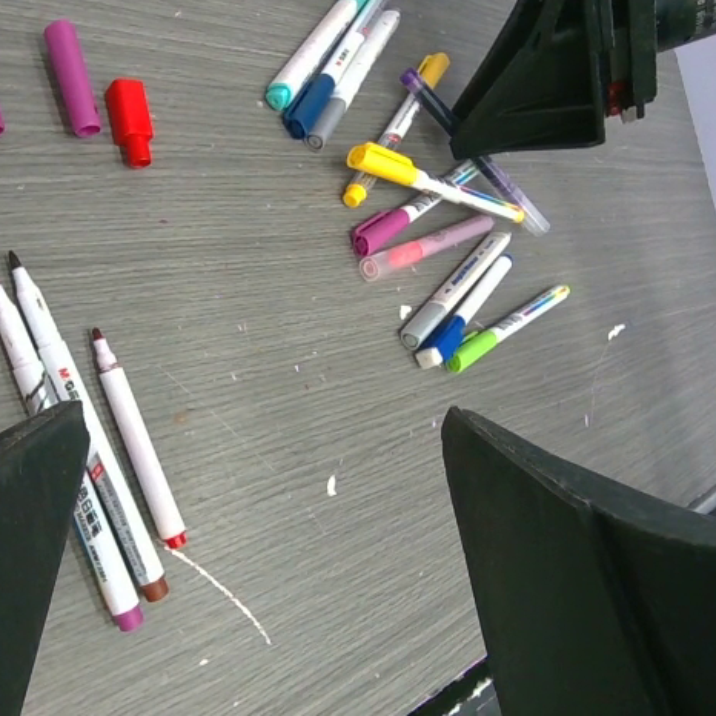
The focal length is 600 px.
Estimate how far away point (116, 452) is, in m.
0.225
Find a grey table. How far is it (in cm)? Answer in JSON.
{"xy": [288, 255], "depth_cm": 28.7}
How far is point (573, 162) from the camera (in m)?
0.467
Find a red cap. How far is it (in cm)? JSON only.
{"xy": [131, 120], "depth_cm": 23.8}
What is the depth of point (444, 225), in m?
0.359
